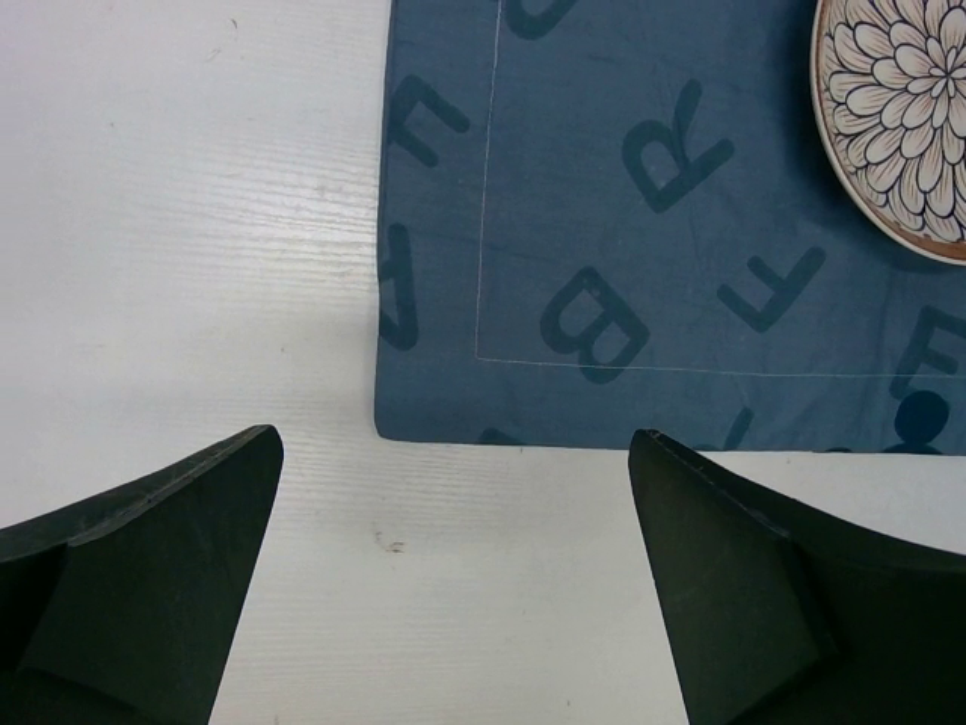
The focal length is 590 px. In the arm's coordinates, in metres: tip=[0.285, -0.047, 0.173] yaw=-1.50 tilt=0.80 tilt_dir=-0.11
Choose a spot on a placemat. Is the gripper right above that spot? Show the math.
Placemat: at (625, 245)
Spot straight below the gripper: (412, 376)
Gap right in the image ~ 0.112 m
Gap up in the image ~ 0.067 m
Image right, in the arm's axes = (cos(yaw), sin(yaw)) = (cos(-1.50), sin(-1.50)) = (0.071, -0.997)
Image up, in the arm's axes = (-sin(yaw), cos(yaw)) = (0.997, 0.071)
Move = gap right * image right + gap up * image up = 0.112 * (0.071, -0.997) + 0.067 * (0.997, 0.071) = (0.075, -0.107) m
New position = tip + move = (0.285, -0.047) + (0.075, -0.107) = (0.360, -0.154) m
Length of the move = sqrt(0.075**2 + (-0.107)**2) = 0.131 m
Lined up (within 0.02 m)? 0.131 >= 0.02, so no
